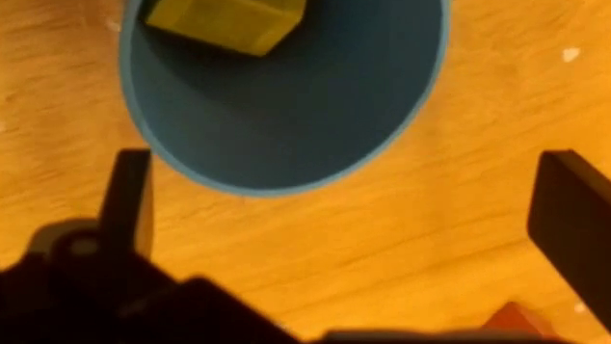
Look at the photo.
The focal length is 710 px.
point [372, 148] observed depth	18 centimeters.
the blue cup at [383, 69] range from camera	19 centimeters.
